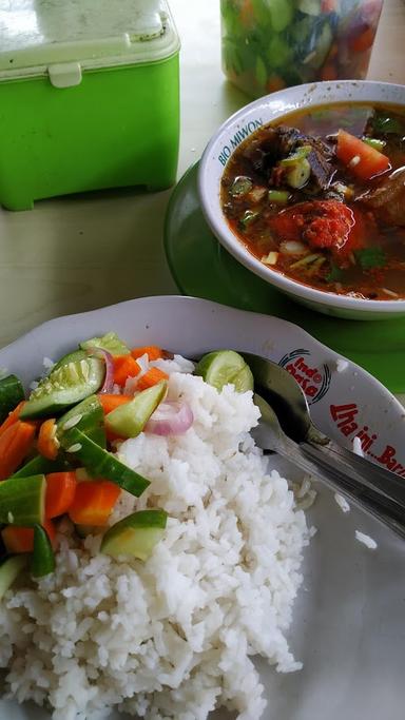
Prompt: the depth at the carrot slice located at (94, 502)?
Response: Roughly 42.9 centimeters.

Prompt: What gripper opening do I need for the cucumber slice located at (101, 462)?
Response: Roughly 1.3 centimeters.

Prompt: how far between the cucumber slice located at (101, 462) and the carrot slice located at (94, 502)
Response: Roughly 1.8 centimeters.

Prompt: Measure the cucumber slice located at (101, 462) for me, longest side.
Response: Roughly 4.3 centimeters.

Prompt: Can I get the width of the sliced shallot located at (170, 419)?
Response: Roughly 1.6 centimeters.

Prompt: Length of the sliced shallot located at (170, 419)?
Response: Roughly 2.4 centimeters.

